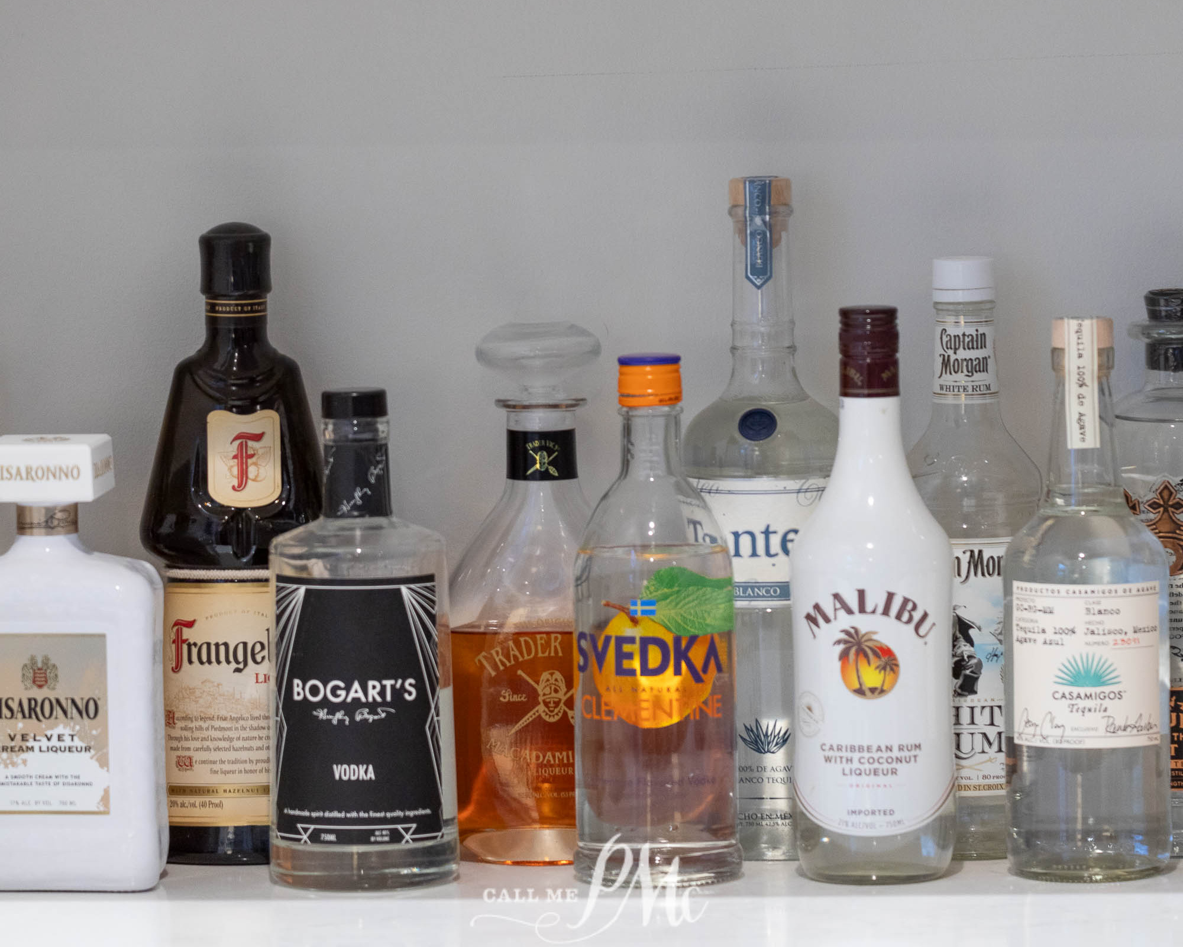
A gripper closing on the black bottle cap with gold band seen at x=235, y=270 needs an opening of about 0.04 meters.
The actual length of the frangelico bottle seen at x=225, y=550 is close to 0.33 meters.
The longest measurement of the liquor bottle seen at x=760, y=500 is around 0.35 meters.
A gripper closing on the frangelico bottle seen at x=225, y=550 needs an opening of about 0.09 meters.
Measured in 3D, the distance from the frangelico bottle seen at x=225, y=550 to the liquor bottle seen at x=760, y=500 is 0.27 meters.
